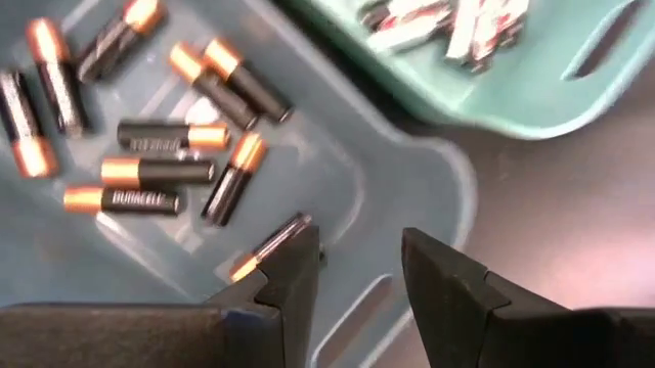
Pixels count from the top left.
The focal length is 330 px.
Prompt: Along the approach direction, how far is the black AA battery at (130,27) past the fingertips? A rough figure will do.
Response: 7 cm.

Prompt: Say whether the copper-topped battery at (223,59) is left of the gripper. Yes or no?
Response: Yes.

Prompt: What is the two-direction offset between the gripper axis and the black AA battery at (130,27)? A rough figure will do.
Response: 10 cm to the left; 7 cm up.

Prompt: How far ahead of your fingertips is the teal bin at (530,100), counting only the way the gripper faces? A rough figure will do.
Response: 6 cm.

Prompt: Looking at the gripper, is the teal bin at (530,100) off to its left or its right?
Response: Right.

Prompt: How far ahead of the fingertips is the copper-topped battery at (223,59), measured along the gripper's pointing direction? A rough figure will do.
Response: 7 cm.

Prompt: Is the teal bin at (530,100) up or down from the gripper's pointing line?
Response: Up.

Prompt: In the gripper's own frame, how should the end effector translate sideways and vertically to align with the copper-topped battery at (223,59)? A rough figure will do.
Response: 6 cm to the left; 6 cm up.

